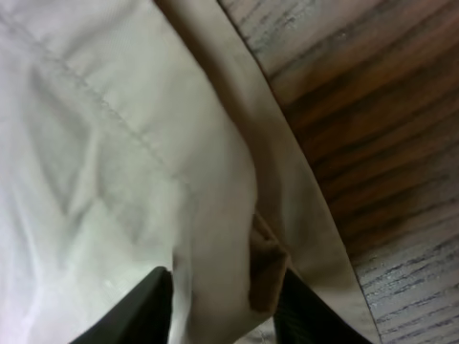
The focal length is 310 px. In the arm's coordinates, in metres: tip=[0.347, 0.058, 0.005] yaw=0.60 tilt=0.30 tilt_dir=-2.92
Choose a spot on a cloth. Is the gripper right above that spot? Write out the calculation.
Cloth: pixel (88, 182)
Spot straight below the gripper: (223, 277)
Gap right in the picture ~ -0.048 m
Gap up in the picture ~ 0.026 m
Picture right, in the arm's axes = (cos(yaw), sin(yaw)) = (cos(0.60), sin(0.60)) = (0.825, 0.565)
Picture up, in the arm's axes = (-sin(yaw), cos(yaw)) = (-0.565, 0.825)
Move = gap right * picture right + gap up * picture up = -0.048 * (0.825, 0.565) + 0.026 * (-0.565, 0.825) = (-0.054, -0.006) m
Target = tip + move = (0.347, 0.058) + (-0.054, -0.006) = (0.293, 0.052) m
Length of the move = sqrt((-0.054)**2 + (-0.006)**2) = 0.054 m
Lined up (within 0.02 m)? 0.054 >= 0.02, so no
